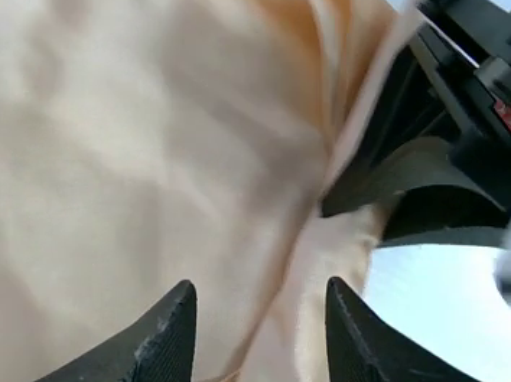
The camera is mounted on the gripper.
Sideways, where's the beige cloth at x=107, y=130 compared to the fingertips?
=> Approximately 2.4 inches to the left.
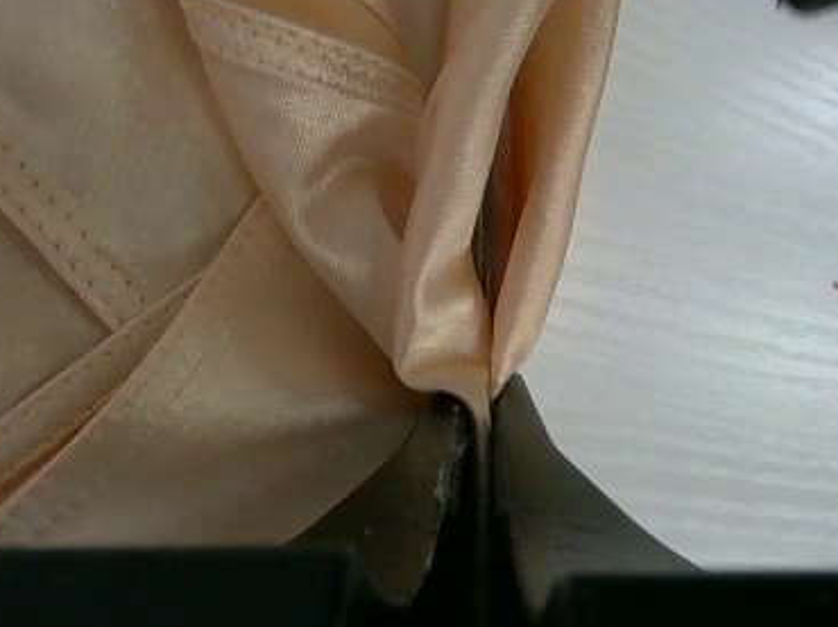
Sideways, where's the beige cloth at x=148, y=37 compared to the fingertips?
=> Approximately 1.9 inches to the left.
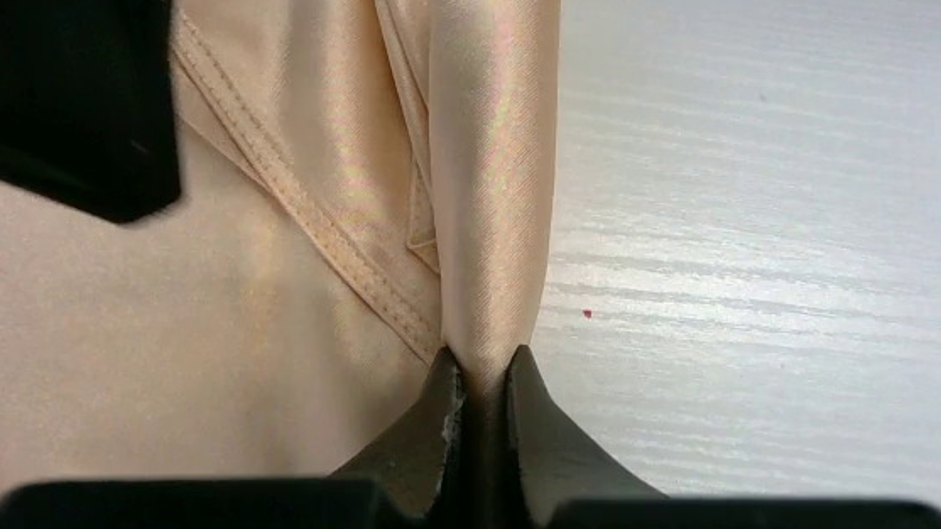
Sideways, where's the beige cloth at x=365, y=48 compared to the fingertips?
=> Approximately 1.2 inches to the left.
